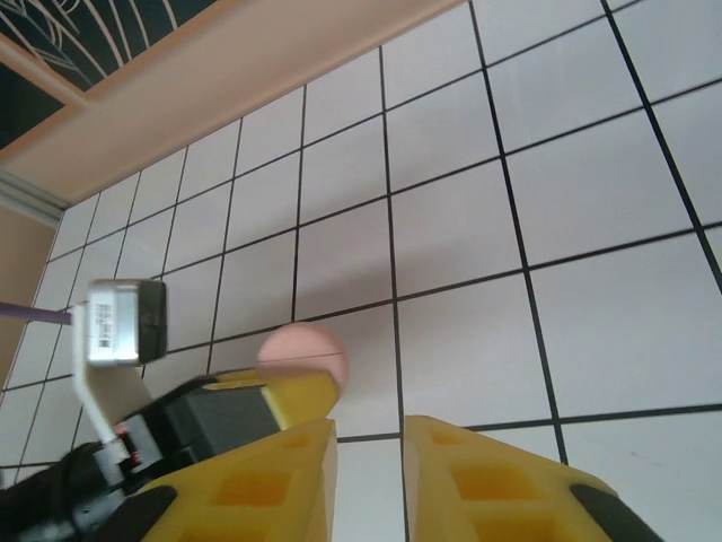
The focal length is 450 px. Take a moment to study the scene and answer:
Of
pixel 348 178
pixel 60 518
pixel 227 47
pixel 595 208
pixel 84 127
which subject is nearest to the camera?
pixel 60 518

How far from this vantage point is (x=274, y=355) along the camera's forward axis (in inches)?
9.09

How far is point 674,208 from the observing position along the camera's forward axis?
271mm

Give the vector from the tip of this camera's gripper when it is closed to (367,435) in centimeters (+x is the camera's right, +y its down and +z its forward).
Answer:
(0.3, 7.9, 22.4)

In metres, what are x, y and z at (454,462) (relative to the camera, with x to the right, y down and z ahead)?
(0.015, 0.029, 0.070)

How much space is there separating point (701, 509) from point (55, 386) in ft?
2.103

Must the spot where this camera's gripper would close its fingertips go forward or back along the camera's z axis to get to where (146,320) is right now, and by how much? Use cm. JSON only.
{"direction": "forward", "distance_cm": 11.9}

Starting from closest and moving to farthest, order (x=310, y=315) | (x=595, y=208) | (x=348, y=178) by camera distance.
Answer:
(x=595, y=208)
(x=310, y=315)
(x=348, y=178)

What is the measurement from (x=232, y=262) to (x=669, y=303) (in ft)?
1.243

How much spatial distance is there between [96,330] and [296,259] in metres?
0.230

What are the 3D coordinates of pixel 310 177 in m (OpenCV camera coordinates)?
(-0.051, -0.100, 0.455)

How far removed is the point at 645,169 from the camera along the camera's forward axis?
0.289 meters

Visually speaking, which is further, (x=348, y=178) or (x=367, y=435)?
(x=348, y=178)

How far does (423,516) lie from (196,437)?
16.0 cm

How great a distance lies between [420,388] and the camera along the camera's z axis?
31.0cm

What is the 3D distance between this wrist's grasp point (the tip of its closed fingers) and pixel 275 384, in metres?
0.121

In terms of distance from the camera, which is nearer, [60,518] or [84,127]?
[60,518]

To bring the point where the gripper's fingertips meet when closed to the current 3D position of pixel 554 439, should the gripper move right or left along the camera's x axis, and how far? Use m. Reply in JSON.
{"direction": "right", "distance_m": 0.111}

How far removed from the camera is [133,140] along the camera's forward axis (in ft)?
2.143

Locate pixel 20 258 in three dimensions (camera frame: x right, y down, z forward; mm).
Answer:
(-562, -29, 730)

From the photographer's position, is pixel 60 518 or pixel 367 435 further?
pixel 367 435

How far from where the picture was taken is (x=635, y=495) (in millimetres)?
229

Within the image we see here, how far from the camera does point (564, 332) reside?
0.907 feet

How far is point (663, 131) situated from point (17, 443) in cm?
74.0

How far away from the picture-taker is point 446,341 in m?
0.314

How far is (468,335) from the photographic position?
12.08 inches

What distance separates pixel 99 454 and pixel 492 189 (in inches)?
11.84
